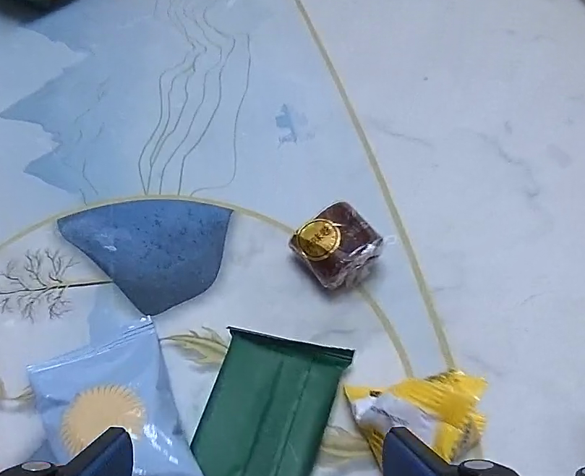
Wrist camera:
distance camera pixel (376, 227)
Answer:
27.9 centimeters
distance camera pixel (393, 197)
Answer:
29.2 centimeters
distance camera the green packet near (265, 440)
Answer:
19.8 centimeters
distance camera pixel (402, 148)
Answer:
31.7 centimeters
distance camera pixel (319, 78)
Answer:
35.6 centimeters
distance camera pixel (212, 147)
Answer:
30.9 centimeters
